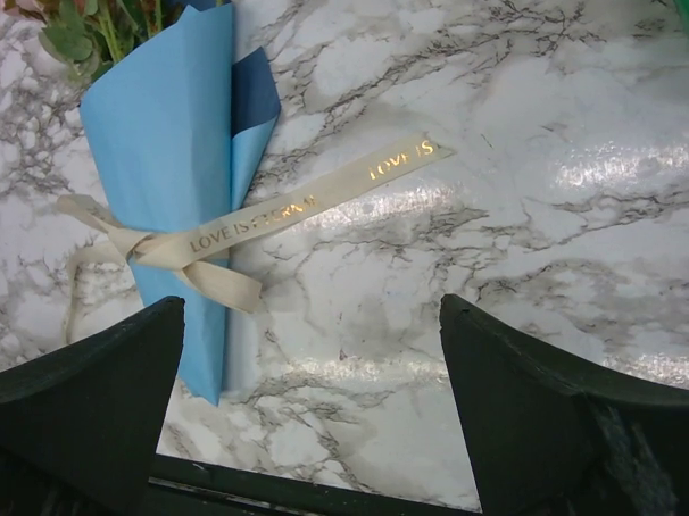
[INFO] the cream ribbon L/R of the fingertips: Left.
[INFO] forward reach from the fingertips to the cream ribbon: 143 millimetres.
